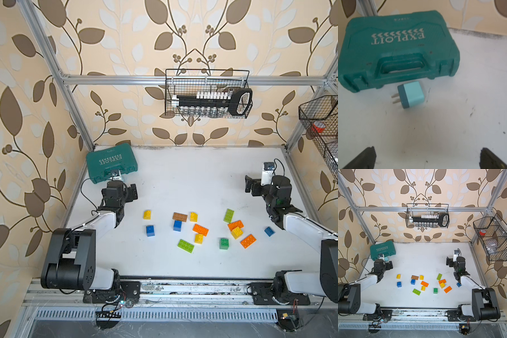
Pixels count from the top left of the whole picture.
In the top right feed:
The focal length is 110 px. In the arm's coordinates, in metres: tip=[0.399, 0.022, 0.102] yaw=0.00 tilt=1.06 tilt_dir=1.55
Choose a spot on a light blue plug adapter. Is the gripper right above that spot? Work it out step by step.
Light blue plug adapter: pixel (411, 95)
Going straight down, the gripper lands at: (425, 160)
Error right in the image ~ -0.029 m
Error up in the image ~ 0.097 m
Image right, in the arm's axes = (cos(yaw), sin(yaw)) = (cos(0.00), sin(0.00)) = (1.000, 0.000)
Image up, in the arm's axes = (-sin(yaw), cos(yaw)) = (0.000, 1.000)
Move = error right * image right + error up * image up = -0.029 * (1.000, 0.000) + 0.097 * (0.000, 1.000) = (-0.029, 0.097) m
Target = tip + move = (0.399, 0.022) + (-0.029, 0.097) = (0.370, 0.119) m
Distance to move = sqrt((-0.029)**2 + 0.097**2) = 0.101 m
Lined up (within 0.02 m)? 0.101 >= 0.02, so no
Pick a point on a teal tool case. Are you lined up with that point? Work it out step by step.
Teal tool case: pixel (397, 51)
Going straight down, the gripper lands at: (425, 160)
Error right in the image ~ -0.060 m
Error up in the image ~ 0.176 m
Image right, in the arm's axes = (cos(yaw), sin(yaw)) = (cos(0.00), sin(0.00)) = (1.000, 0.000)
Image up, in the arm's axes = (-sin(yaw), cos(yaw)) = (0.000, 1.000)
Move = error right * image right + error up * image up = -0.060 * (1.000, 0.000) + 0.176 * (0.000, 1.000) = (-0.060, 0.176) m
Target = tip + move = (0.399, 0.022) + (-0.060, 0.176) = (0.339, 0.198) m
Distance to move = sqrt((-0.060)**2 + 0.176**2) = 0.186 m
Lined up (within 0.02 m)? 0.186 >= 0.02, so no
